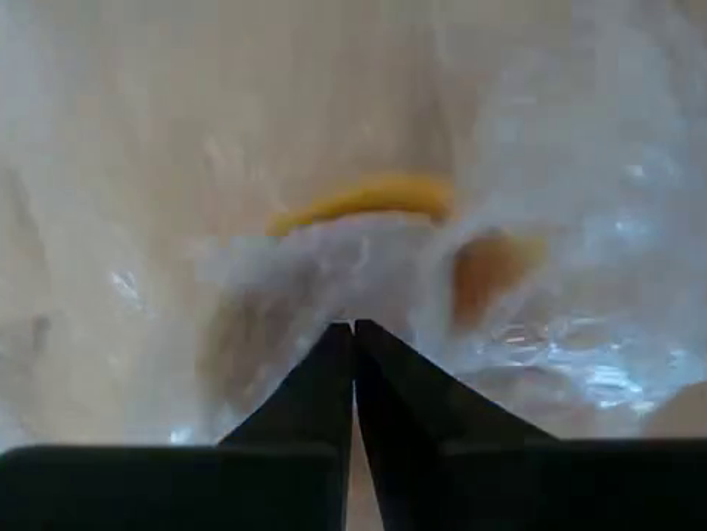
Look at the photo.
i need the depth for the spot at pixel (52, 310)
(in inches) 7.2
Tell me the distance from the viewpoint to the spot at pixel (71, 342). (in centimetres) 18.4
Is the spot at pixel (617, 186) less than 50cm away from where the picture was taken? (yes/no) yes
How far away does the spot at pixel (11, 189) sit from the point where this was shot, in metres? 0.174
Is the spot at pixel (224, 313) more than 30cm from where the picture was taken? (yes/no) no
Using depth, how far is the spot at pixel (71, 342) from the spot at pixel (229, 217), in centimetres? 8.2
